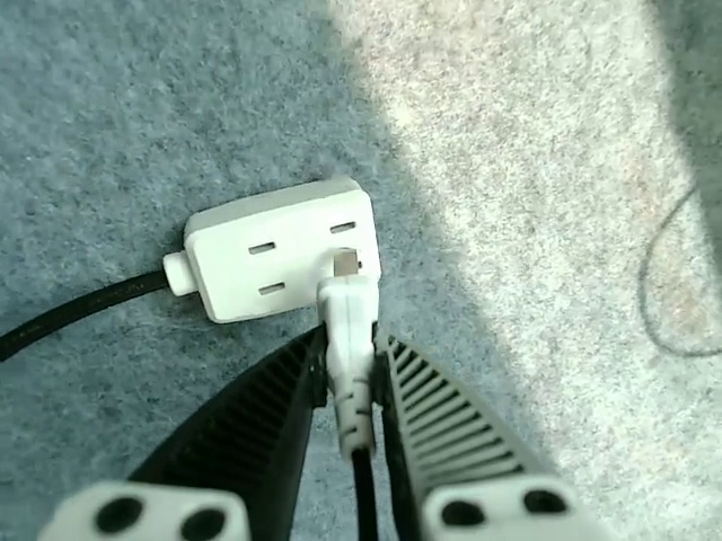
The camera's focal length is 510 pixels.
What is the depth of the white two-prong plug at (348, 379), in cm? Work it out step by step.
Actual size: about 5.3 cm
Endpoints: (348, 250), (348, 459)
Size in the image = 459 - 250 = 209 px
Distance = focal length * actual size / size in the image = 510 * 5.3 / 209 = 12.9 cm
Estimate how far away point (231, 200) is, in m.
0.15
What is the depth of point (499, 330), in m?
0.19
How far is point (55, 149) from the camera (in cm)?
13.0
